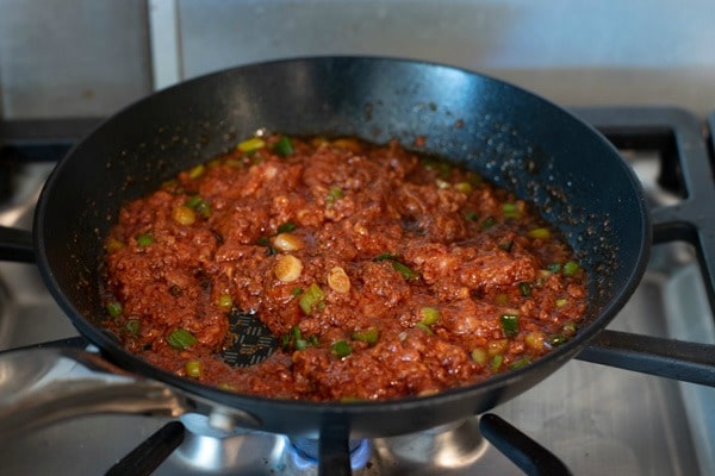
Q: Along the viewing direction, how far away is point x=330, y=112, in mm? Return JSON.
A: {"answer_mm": 676}
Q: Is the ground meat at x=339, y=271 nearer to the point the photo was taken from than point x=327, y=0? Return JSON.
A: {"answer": true}
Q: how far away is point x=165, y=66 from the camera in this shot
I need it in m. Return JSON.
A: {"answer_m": 0.716}
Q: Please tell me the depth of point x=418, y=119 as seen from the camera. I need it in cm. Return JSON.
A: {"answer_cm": 67.2}
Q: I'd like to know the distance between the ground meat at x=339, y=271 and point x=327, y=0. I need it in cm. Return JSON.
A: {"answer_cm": 18.6}
